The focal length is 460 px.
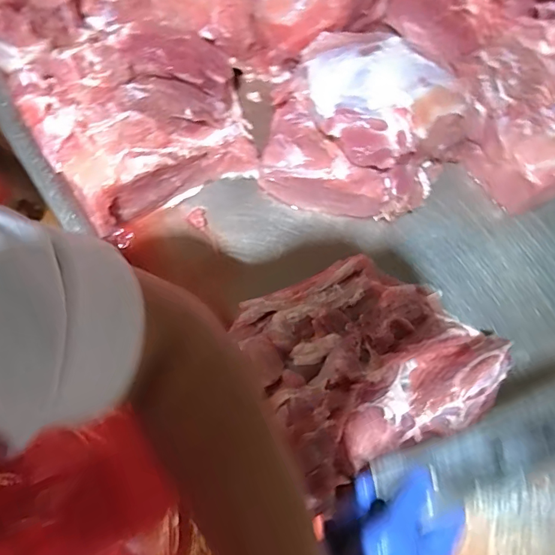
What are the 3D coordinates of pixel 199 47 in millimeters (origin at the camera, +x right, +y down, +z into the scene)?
(-90, -268, 531)

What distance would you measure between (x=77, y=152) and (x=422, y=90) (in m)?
0.38

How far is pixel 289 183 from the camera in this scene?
533 millimetres

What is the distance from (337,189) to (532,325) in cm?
28.2

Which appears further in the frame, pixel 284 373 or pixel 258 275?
pixel 258 275

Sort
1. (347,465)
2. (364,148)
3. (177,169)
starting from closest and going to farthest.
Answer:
(347,465), (364,148), (177,169)

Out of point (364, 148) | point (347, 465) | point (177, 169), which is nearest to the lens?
point (347, 465)

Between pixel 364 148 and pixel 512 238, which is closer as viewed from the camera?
pixel 364 148

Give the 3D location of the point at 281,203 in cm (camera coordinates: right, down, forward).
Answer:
(0.6, -9.3, 57.2)

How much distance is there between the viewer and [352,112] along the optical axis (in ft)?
1.58

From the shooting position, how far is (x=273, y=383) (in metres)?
0.46

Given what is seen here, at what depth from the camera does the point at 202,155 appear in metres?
0.55

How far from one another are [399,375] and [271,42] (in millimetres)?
419

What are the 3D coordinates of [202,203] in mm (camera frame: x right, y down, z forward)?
(-94, -94, 576)

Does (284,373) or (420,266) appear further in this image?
(420,266)

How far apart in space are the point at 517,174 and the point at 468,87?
117mm

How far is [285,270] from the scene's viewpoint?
0.56 metres

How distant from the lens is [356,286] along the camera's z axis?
49.1cm

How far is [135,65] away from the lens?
48.9 cm

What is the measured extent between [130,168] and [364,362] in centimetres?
32.6

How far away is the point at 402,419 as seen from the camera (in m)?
0.43

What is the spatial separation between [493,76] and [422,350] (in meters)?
0.34

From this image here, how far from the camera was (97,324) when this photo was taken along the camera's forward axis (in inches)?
8.78
